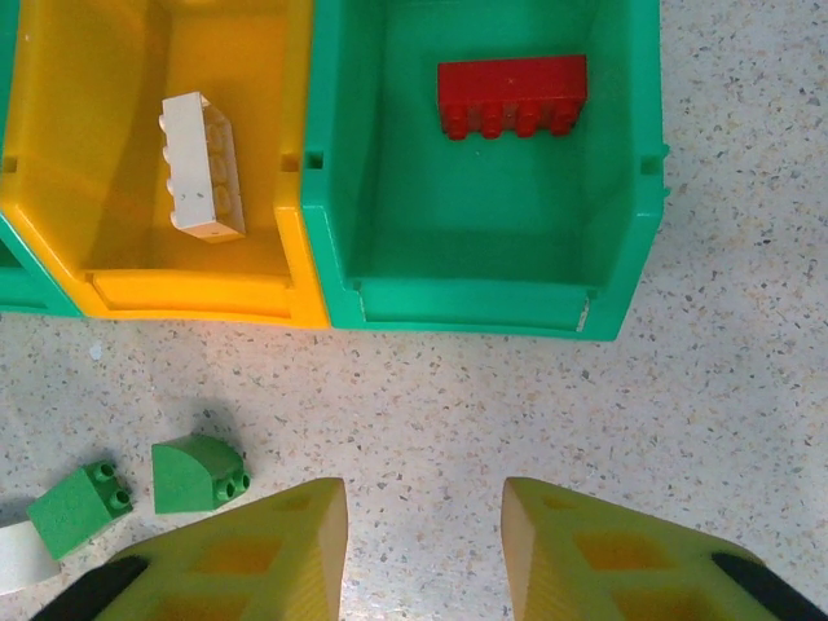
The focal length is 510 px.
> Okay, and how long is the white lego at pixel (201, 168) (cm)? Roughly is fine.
7 centimetres.
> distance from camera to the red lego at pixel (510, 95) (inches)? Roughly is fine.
8 inches.
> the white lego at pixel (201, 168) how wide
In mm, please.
34 millimetres.
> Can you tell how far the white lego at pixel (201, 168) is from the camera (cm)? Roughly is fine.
23 centimetres.
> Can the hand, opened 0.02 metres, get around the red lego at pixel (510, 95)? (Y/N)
N.
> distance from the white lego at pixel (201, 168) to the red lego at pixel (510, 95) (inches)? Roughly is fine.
6 inches.
